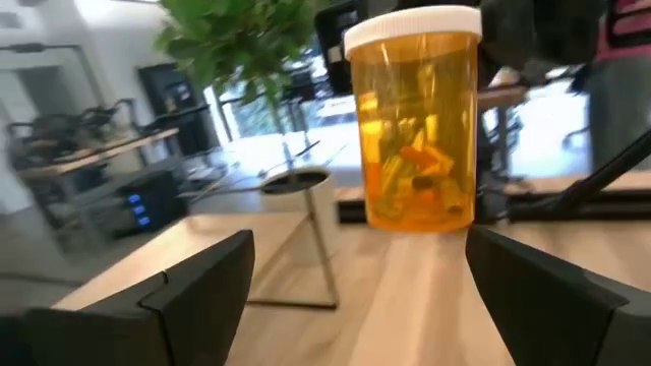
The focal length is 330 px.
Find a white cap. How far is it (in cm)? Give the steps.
Pixel: (441, 18)
Opposite edges: (344, 39), (480, 16)
Size in the image = √((480 − 344)² + (39 − 16)²) = 138 px
Real size ≈ 4.2 cm
Depth = focal length × real size ÷ size in the image = 330 × 4.2 ÷ 138 = 10.0 cm
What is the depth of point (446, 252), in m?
0.506
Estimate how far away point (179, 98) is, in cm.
395.2
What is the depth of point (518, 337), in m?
0.082
